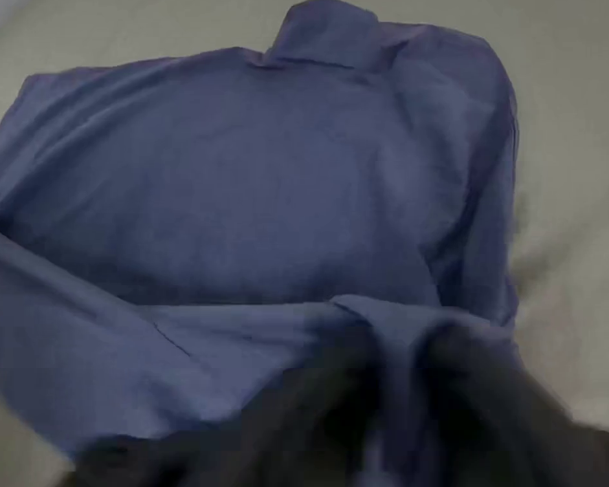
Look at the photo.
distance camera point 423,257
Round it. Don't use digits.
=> twenty centimetres
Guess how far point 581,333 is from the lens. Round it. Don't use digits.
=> sixteen centimetres
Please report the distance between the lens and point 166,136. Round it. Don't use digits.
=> twenty-nine centimetres
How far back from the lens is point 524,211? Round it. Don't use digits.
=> twenty centimetres
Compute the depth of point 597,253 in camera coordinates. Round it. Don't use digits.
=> seventeen centimetres
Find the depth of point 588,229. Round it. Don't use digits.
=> eighteen centimetres
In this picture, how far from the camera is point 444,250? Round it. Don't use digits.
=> twenty centimetres
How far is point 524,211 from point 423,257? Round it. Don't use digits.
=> seven centimetres
